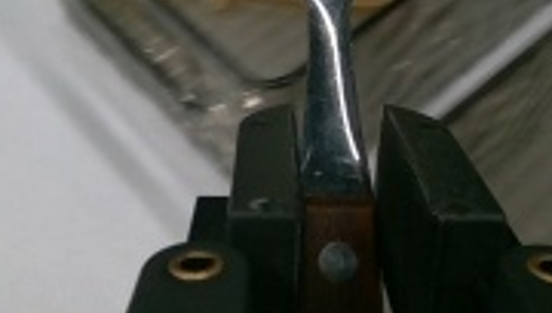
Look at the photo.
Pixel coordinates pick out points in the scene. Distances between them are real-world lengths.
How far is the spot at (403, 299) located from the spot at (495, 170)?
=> about 175 millimetres
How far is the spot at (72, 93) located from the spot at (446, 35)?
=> about 151 millimetres
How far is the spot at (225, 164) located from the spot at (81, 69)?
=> about 86 millimetres
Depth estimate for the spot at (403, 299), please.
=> about 79 millimetres
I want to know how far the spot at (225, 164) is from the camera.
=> about 242 millimetres
